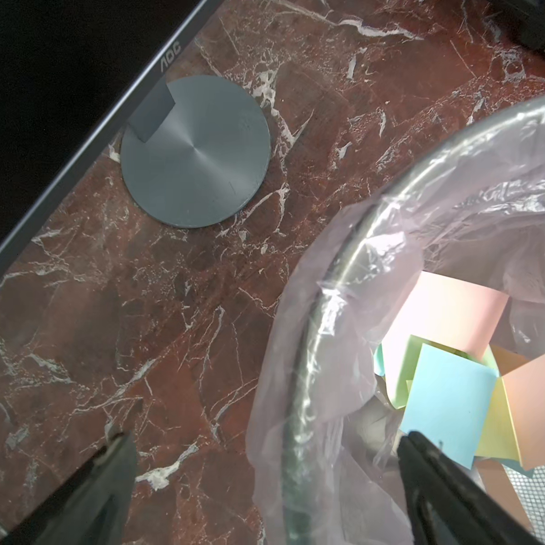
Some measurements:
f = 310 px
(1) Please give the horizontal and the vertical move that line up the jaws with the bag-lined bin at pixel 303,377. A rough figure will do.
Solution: Right 11 millimeters; up 19 millimeters
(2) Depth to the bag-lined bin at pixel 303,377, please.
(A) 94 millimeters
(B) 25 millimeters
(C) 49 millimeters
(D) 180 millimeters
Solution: (A)
